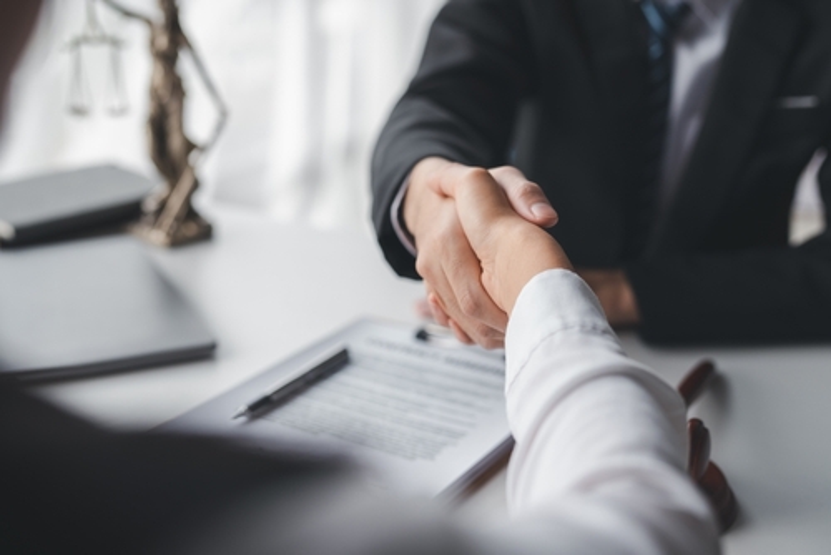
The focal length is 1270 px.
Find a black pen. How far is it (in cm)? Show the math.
Location: (295, 384)
Edge pixels: (233, 417), (348, 354)
Size in pixels = √((348 − 233)² + (417 − 354)²) = 131 px
Actual size ≈ 9.5 cm
Depth = focal length × actual size ÷ size in pixels = 1270 × 9.5 ÷ 131 = 92.1 cm
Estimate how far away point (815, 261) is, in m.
1.105
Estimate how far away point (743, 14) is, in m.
1.216
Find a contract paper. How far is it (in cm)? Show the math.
Location: (383, 407)
Edge pixels: (167, 424), (502, 411)
Size in pixels = √((502 − 167)² + (424 − 411)²) = 335 px
Actual size ≈ 23.4 cm
Depth = focal length × actual size ÷ size in pixels = 1270 × 23.4 ÷ 335 = 88.7 cm
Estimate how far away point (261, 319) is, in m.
1.056
